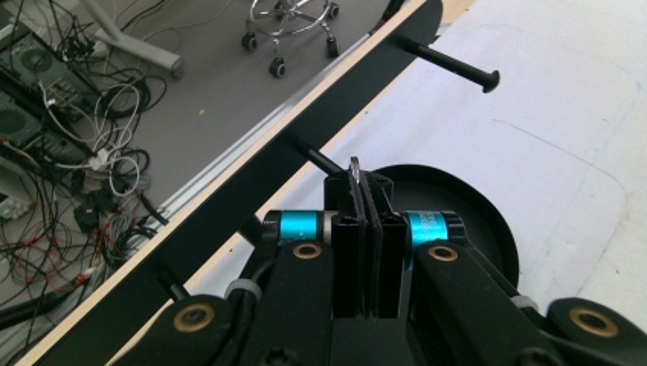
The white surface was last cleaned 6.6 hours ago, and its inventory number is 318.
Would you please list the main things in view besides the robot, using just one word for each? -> Cables, computers, chair, pegs, floor
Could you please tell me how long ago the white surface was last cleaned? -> 6.6 hours ago
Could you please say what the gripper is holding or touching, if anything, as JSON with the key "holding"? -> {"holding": "a thin object with a shiny tip"}
Can you estimate how far the peg at (315, 157) is from point (638, 145)? No need to be exact. -> The distance of point (638, 145) from the peg at (315, 157) is about 34 cm.
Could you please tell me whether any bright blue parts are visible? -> Yes, there are.
